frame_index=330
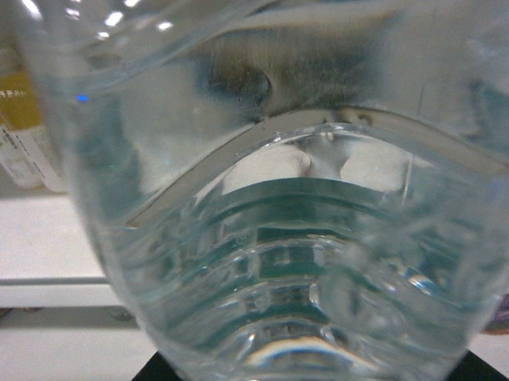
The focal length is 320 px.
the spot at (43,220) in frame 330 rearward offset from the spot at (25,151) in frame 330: 65 mm.
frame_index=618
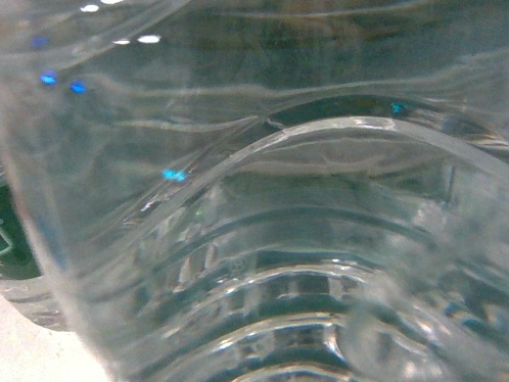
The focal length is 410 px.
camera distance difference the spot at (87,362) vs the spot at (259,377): 93 mm.
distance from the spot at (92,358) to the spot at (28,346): 41 mm.
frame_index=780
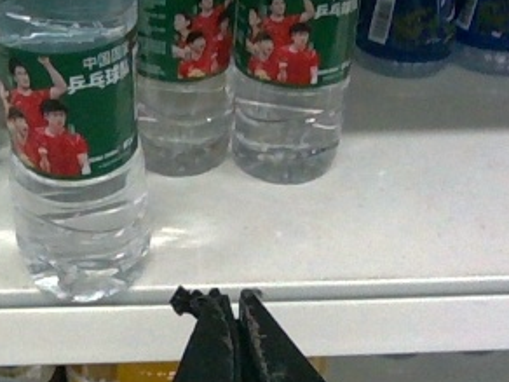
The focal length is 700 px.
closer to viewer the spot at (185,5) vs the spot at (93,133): The spot at (93,133).
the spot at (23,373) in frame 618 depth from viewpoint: 217 mm.
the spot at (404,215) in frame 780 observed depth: 382 mm.
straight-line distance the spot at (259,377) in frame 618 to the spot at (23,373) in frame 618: 162 mm.
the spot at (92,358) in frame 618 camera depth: 219 mm.
